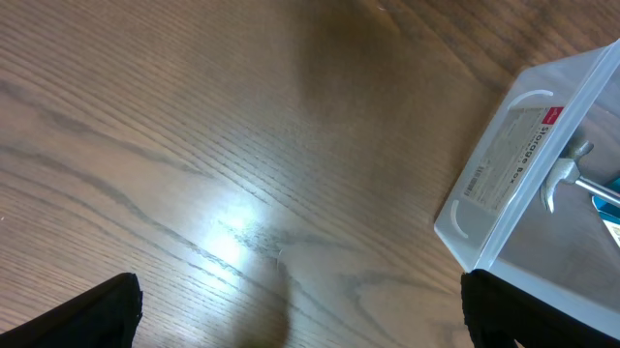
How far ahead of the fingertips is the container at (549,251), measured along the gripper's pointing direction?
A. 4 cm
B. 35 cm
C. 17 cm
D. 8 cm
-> C
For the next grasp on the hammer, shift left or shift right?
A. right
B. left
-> A
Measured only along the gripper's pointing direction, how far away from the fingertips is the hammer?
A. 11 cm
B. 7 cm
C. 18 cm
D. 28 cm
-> C
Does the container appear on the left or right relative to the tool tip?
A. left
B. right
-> B
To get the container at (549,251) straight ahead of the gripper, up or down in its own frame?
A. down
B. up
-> A
